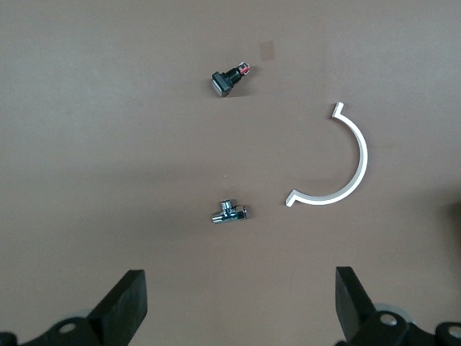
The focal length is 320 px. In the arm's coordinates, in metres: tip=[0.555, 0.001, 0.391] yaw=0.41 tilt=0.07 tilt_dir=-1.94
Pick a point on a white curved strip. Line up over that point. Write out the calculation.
White curved strip: at (363, 156)
Going straight down, the gripper lands at: (268, 158)
Offset right in the image ~ 0.158 m
Offset up in the image ~ 0.004 m
Image right, in the arm's axes = (cos(yaw), sin(yaw)) = (cos(0.41), sin(0.41)) = (0.917, 0.399)
Image up, in the arm's axes = (-sin(yaw), cos(yaw)) = (-0.399, 0.917)
Move = offset right * image right + offset up * image up = 0.158 * (0.917, 0.399) + 0.004 * (-0.399, 0.917) = (0.143, 0.067) m
Goal = tip + move = (0.555, 0.001) + (0.143, 0.067) = (0.698, 0.068) m
Distance to move = sqrt(0.143**2 + 0.067**2) = 0.158 m
Already lined up (within 0.02 m)? 0.158 >= 0.02, so no
